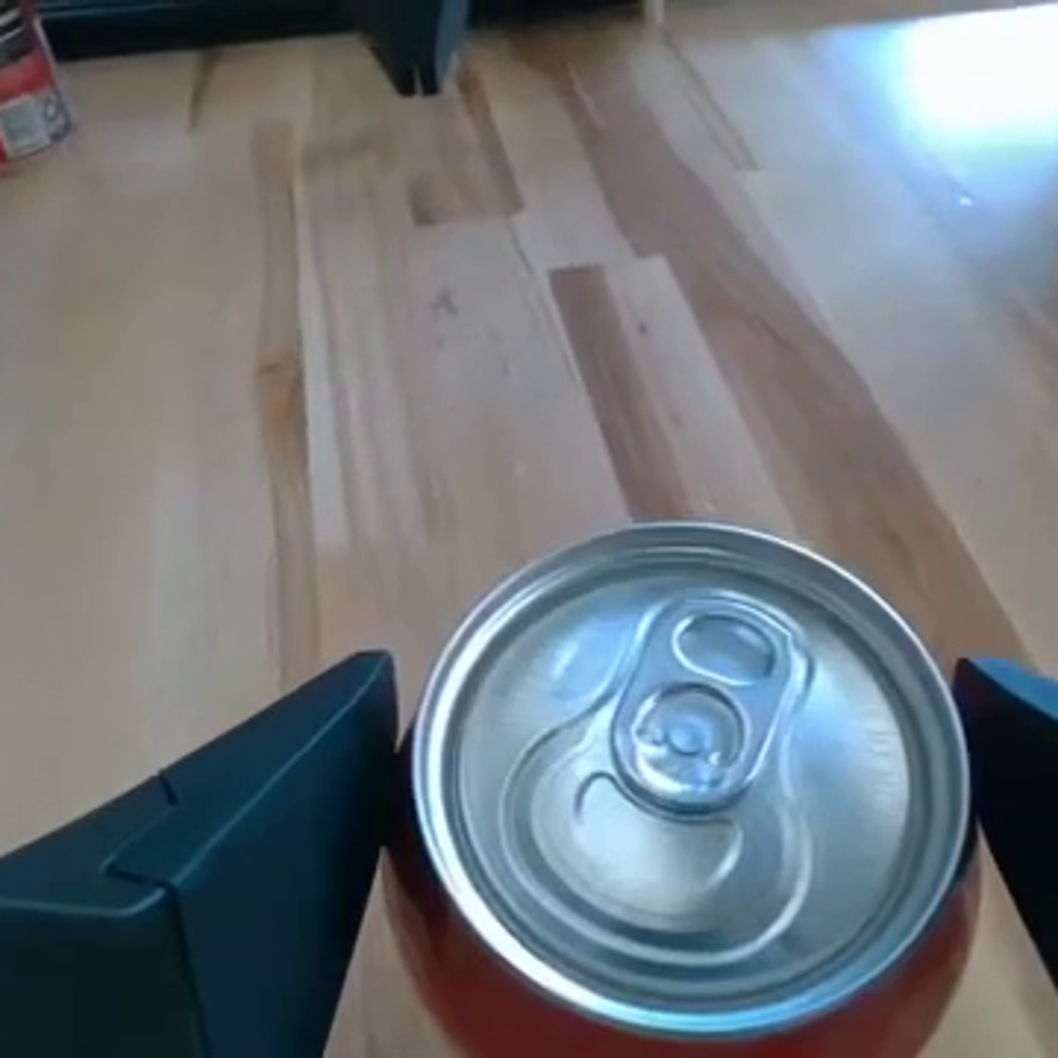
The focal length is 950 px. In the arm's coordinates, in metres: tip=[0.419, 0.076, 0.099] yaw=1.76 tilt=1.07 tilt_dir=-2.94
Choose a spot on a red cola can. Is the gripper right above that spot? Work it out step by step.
Red cola can: pixel (680, 880)
Where the gripper would land: (701, 695)
Error right in the picture ≈ -0.004 m
Error up in the picture ≈ -0.026 m
Picture right, in the arm's axes = (cos(yaw), sin(yaw)) = (cos(1.76), sin(1.76)) = (-0.188, 0.982)
Picture up, in the arm's axes = (-sin(yaw), cos(yaw)) = (-0.982, -0.188)
Move = error right * picture right + error up * picture up = -0.004 * (-0.188, 0.982) + (-0.026) * (-0.982, -0.188) = (0.026, 0.001) m
Target = tip + move = (0.419, 0.076) + (0.026, 0.001) = (0.445, 0.077) m
Length of the move = sqrt(0.026^2 + 0.001^2) = 0.026 m
Lined up (within 0.02 m)? 0.026 >= 0.02, so no
